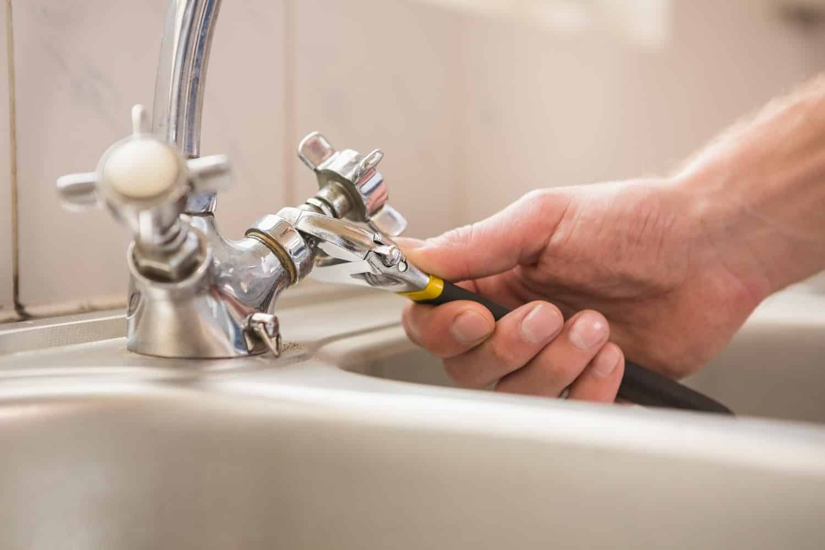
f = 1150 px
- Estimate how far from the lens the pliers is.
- About 48.5 cm
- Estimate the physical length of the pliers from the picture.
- About 19.1 cm
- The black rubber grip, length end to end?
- About 14.3 cm
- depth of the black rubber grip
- About 53.6 cm
